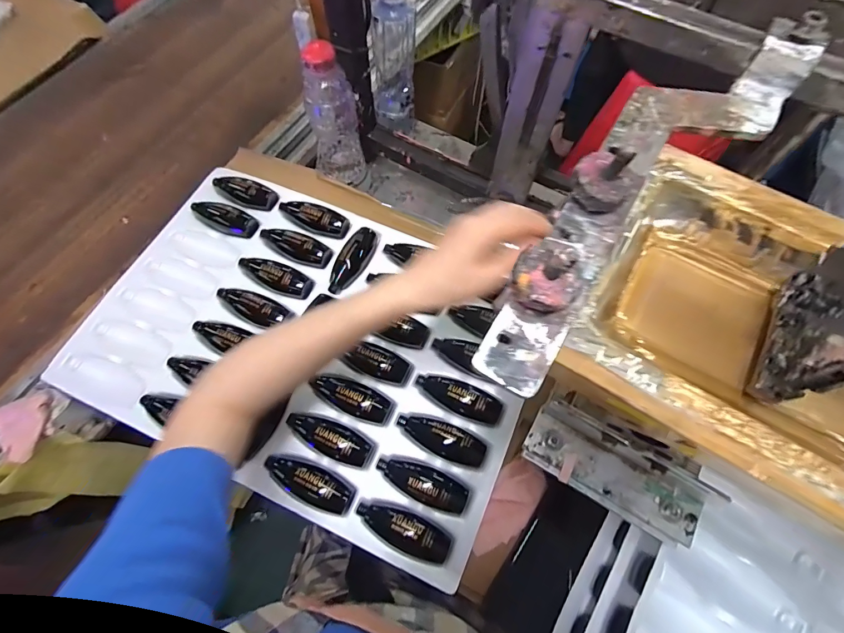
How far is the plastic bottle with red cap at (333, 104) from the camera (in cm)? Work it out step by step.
Edges: (319, 39), (343, 183)
Real size ≈ 20.0 cm
Size in pixels = √((343 − 319)² + (183 − 39)²) = 146 px
Focal length ≈ 400 px
Depth = focal length × real size / size in pixels = 400 × 20.0 / 146 = 54.8 cm
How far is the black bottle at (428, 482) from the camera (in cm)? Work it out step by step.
Edges: (378, 461), (466, 505)
Real size ≈ 10.5 cm
Size in pixels = √((466 − 378)² + (505 − 461)²) = 98 px
Depth = focal length × real size / size in pixels = 400 × 10.5 / 98 = 42.9 cm
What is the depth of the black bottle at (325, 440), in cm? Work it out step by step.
Edges: (288, 417), (369, 458)
Real size ≈ 10.1 cm
Size in pixels = √((369 − 288)² + (458 − 417)²) = 91 px
Depth = focal length × real size / size in pixels = 400 × 10.1 / 91 = 44.4 cm
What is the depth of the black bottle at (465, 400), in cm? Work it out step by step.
Edges: (417, 378), (501, 416)
Real size ≈ 10.6 cm
Size in pixels = √((501 − 417)² + (416 − 378)²) = 92 px
Depth = focal length × real size / size in pixels = 400 × 10.6 / 92 = 46.1 cm
